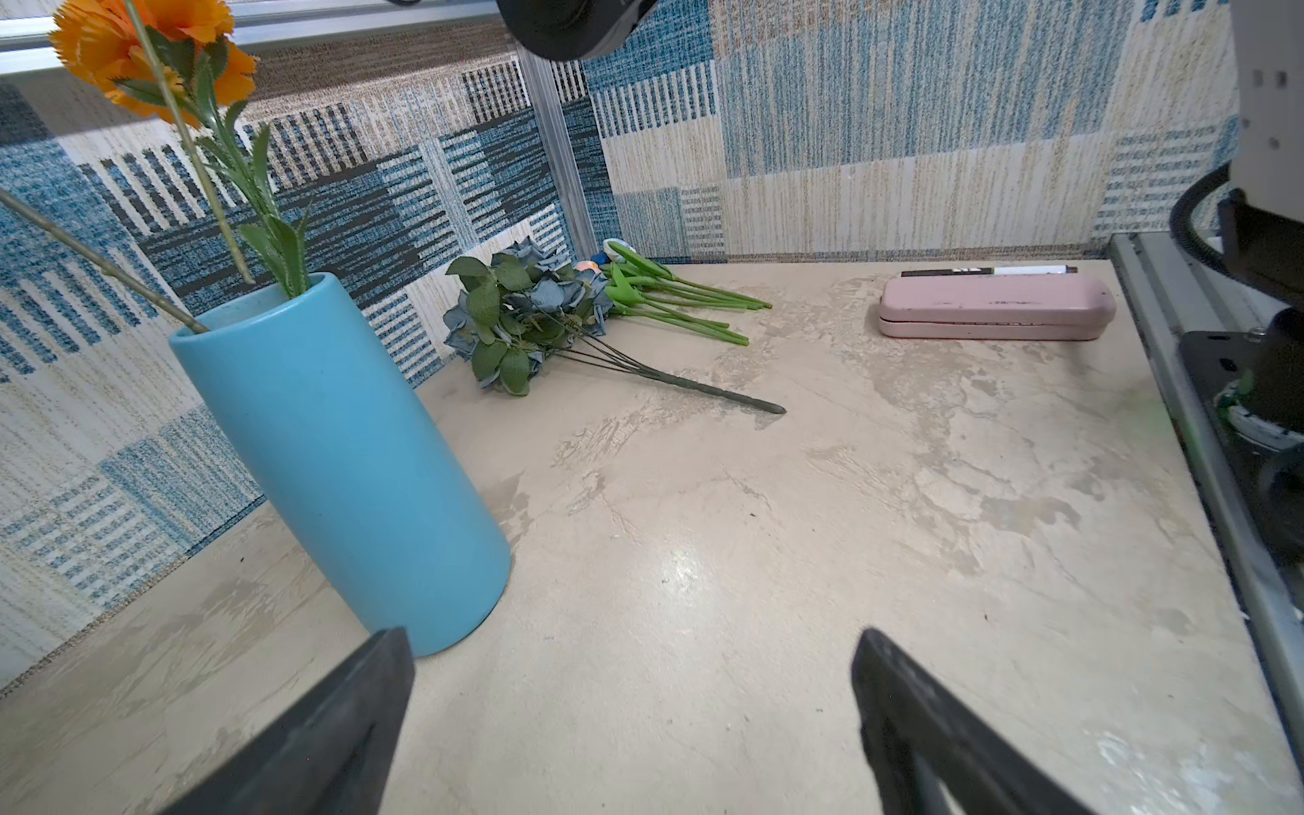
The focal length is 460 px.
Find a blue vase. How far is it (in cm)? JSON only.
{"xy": [314, 405], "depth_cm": 21.6}
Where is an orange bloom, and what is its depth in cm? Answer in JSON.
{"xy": [97, 46], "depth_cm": 21.9}
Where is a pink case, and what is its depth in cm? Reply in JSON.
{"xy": [948, 307], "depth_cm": 41.5}
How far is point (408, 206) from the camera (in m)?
0.62
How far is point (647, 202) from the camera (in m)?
0.78
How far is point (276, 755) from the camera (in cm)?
6.1
